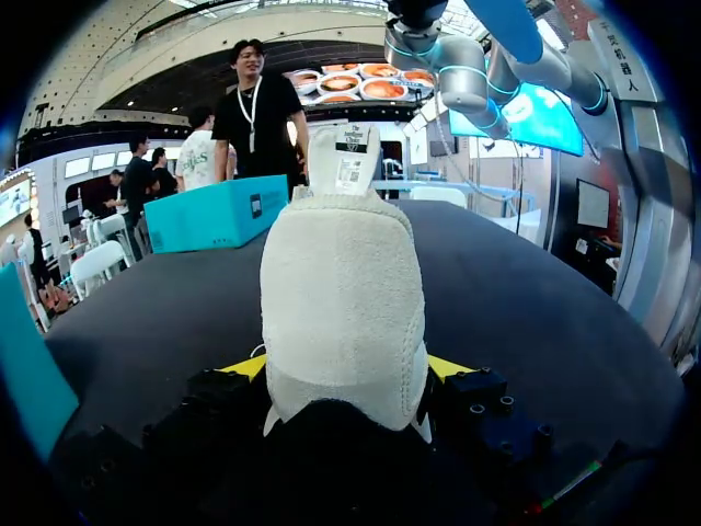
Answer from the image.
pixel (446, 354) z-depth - 160 mm
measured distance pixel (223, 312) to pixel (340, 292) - 210 mm
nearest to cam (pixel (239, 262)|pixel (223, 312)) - pixel (223, 312)
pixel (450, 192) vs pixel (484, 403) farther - pixel (450, 192)
